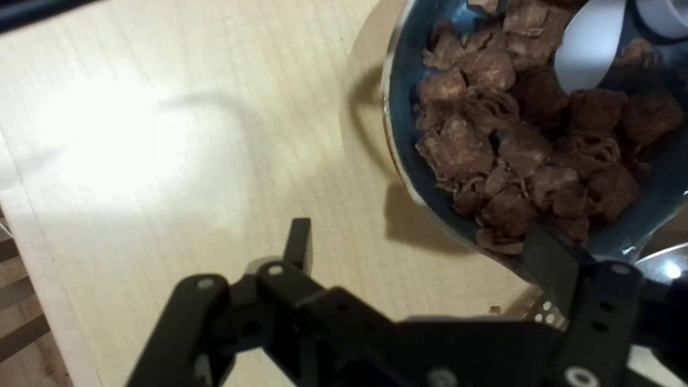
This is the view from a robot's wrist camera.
does the spot at pixel 46,145 exceed 600 millimeters in distance from the camera
Reply YES or NO.
=> NO
Say whether the spot at pixel 620,367 sits closer to the lens than the blue bowl at 395,124 does. Reply YES or NO.
=> YES
Compare the depth of the spot at pixel 625,321 and the spot at pixel 146,134. Which is farther?
=> The spot at pixel 146,134
Check if the spot at pixel 544,342 is closer to camera than the spot at pixel 625,130. Reply YES or NO.
=> YES
